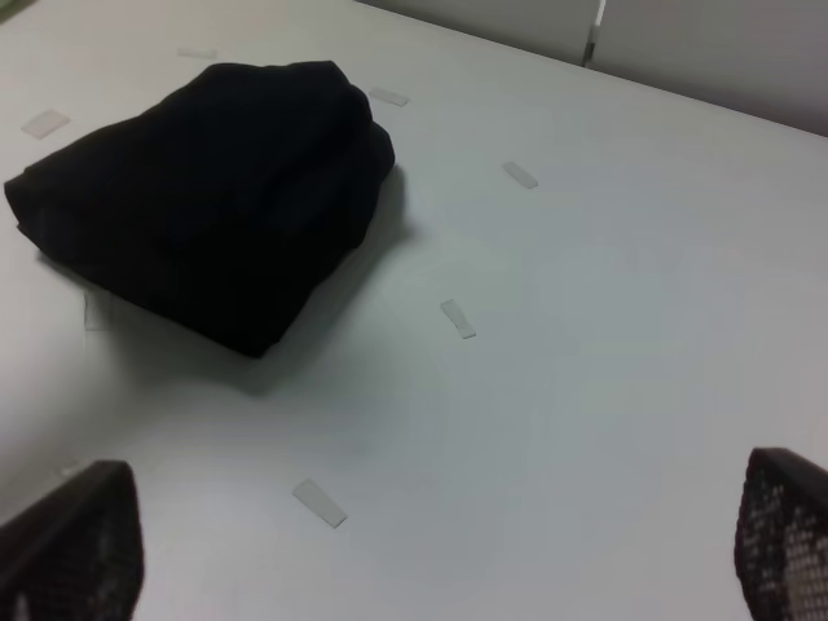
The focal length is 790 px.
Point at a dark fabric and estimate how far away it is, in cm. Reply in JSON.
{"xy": [208, 207], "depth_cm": 40.9}
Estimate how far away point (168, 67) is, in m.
0.605
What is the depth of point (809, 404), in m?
0.454
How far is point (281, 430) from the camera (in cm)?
41.2
